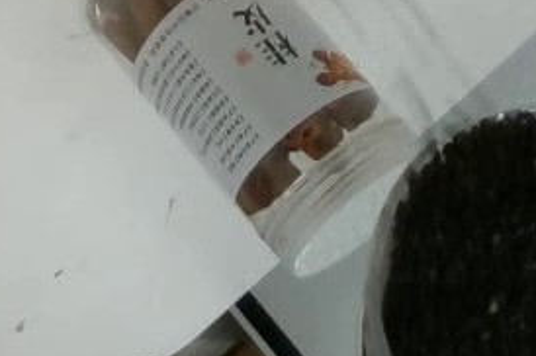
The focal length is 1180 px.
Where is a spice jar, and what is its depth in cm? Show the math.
Location: (241, 73)
Opposite edges: (184, 143), (319, 27)
Size in the image = sqrt((319 - 184)**2 + (143 - 27)**2) = 178 px
Real size ~ 6.0 cm
Distance = focal length * real size / size in the image = 1180 * 6.0 / 178 = 39.8 cm
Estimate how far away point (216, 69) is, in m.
0.387
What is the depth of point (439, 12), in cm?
66.9
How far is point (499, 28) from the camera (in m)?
0.774
